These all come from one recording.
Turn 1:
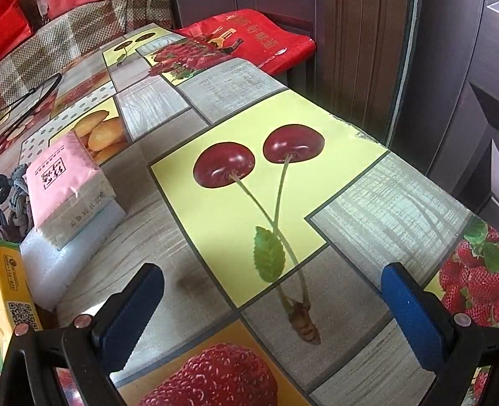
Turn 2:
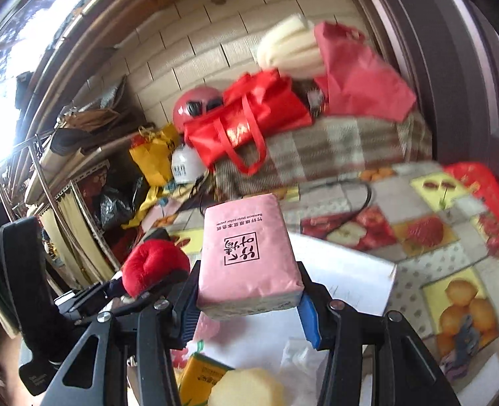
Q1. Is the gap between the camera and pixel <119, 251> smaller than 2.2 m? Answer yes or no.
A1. Yes

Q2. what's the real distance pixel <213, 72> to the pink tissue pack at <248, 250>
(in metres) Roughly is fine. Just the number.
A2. 0.95

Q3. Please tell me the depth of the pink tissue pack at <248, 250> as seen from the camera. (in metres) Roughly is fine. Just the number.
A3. 0.09

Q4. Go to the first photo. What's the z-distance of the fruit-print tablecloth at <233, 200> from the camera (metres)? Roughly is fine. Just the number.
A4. 0.14

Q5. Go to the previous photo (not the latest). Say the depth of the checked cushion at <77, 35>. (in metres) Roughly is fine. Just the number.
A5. 0.43

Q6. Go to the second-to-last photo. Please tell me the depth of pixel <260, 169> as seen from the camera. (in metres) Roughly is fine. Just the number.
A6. 0.15

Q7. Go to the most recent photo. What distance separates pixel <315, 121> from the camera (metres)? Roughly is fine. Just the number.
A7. 0.58

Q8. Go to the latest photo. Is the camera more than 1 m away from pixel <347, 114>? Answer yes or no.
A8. No

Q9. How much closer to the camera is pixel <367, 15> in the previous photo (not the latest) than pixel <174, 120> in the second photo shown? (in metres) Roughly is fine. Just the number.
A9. 0.54

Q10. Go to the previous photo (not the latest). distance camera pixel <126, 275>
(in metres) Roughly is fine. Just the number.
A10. 0.13

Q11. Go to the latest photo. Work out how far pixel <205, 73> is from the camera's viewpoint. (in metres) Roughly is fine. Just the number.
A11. 0.80

